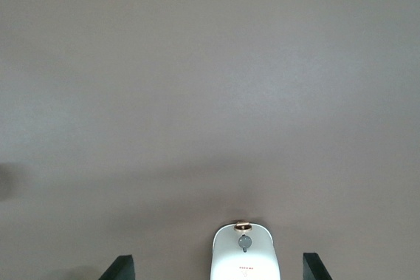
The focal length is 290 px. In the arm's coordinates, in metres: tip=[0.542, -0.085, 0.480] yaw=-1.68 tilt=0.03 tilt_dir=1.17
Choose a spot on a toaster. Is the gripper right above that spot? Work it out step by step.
Toaster: pixel (217, 273)
Going straight down, the gripper lands at: (236, 158)
Gap right in the picture ~ -0.036 m
Gap up in the picture ~ -0.207 m
Picture right, in the arm's axes = (cos(yaw), sin(yaw)) = (cos(-1.68), sin(-1.68)) = (-0.109, -0.994)
Picture up, in the arm's axes = (-sin(yaw), cos(yaw)) = (0.994, -0.109)
Move = gap right * picture right + gap up * picture up = -0.036 * (-0.109, -0.994) + (-0.207) * (0.994, -0.109) = (-0.202, 0.058) m
Goal = tip + move = (0.542, -0.085) + (-0.202, 0.058) = (0.340, -0.027) m
Distance to move = sqrt((-0.202)**2 + 0.058**2) = 0.210 m
Lined up (within 0.02 m)? 0.210 >= 0.02, so no
